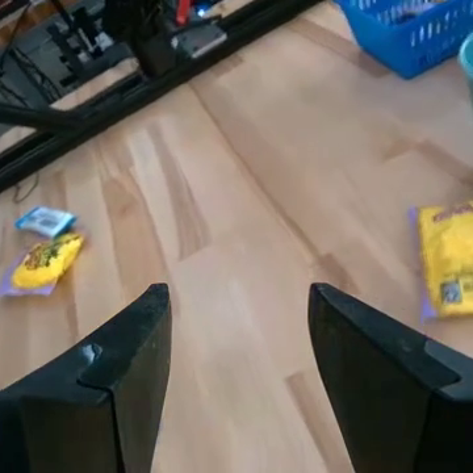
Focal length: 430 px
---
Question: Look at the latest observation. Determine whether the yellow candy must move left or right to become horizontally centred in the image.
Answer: Right

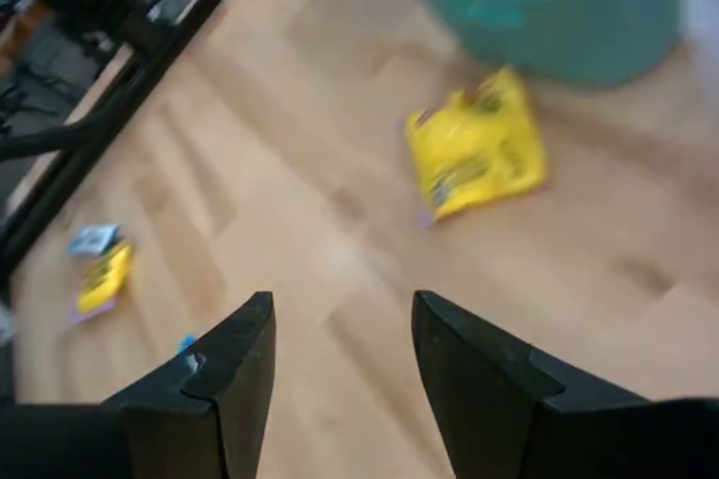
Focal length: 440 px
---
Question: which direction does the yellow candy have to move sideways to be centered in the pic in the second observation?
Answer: Left

